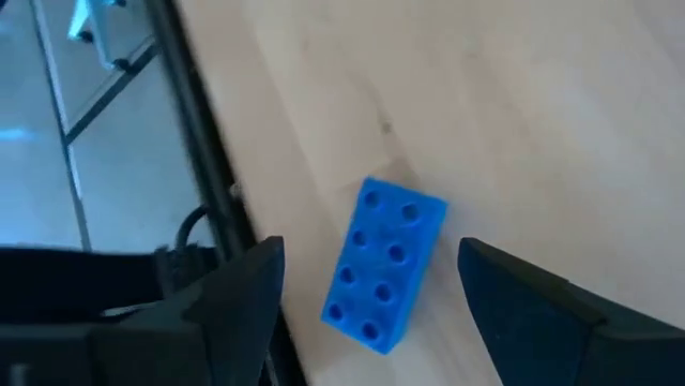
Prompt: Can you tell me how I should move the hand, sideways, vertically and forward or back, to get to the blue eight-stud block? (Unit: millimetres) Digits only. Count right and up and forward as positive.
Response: [6, -19, 22]

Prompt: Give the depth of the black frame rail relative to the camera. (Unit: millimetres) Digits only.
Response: 220

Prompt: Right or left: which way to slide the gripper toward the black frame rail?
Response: left

